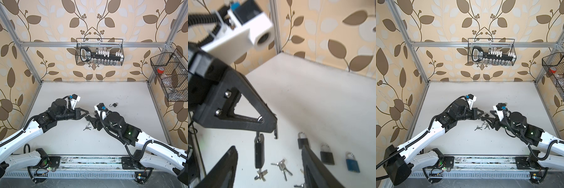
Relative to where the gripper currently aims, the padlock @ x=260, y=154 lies 1.0 cm to the left and 3.2 cm down.
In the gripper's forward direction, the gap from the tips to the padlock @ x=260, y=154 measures 1.9 cm.
